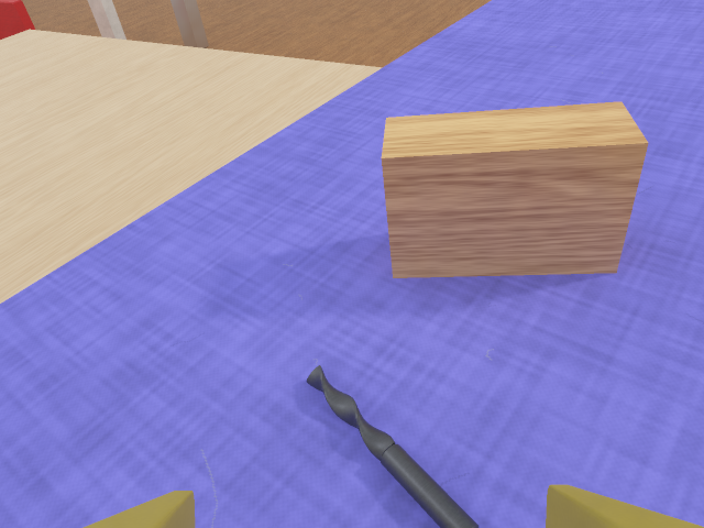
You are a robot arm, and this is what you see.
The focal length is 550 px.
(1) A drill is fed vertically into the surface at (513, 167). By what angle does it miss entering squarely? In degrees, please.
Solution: Roughly 90°
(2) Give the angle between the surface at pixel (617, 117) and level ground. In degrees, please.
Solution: Roughly 0°
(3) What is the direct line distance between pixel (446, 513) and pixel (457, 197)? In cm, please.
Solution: Roughly 12 cm
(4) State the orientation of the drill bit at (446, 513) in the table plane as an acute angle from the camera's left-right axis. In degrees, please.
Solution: Roughly 53°
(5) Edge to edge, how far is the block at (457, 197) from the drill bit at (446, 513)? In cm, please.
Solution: Roughly 6 cm
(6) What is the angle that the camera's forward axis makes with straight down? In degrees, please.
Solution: Roughly 51°
